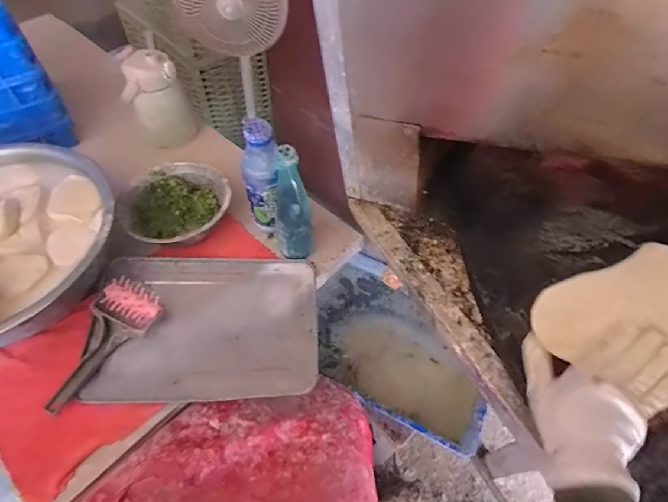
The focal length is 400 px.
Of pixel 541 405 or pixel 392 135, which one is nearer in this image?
pixel 541 405

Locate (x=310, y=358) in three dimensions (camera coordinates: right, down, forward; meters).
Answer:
(-0.035, 0.159, 0.591)

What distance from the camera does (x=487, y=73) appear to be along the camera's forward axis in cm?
47.7

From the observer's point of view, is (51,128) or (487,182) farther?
(51,128)

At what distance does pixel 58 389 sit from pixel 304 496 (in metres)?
0.365

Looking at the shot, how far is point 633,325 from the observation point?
0.434 m

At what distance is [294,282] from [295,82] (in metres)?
1.557

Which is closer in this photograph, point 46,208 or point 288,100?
point 46,208

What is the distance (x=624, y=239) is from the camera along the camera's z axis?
0.494m

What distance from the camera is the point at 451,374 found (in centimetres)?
86.4

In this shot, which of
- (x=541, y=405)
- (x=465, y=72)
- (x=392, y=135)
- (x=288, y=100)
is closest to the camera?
(x=541, y=405)

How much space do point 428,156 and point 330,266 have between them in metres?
0.259

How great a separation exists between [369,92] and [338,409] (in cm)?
47.7

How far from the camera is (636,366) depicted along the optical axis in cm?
40.6

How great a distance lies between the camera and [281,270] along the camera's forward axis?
26.77 inches

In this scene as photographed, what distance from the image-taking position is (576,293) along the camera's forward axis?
18.33 inches

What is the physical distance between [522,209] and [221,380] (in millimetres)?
481

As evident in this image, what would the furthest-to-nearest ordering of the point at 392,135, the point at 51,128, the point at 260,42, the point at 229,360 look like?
the point at 260,42 → the point at 51,128 → the point at 229,360 → the point at 392,135

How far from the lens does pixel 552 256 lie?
0.499m

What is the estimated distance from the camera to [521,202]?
54.8cm

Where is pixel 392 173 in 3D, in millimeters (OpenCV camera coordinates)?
(86, -114, 587)

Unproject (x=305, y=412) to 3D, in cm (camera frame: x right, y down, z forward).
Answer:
(-4.3, 24.6, 60.7)

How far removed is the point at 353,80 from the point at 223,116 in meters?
1.137
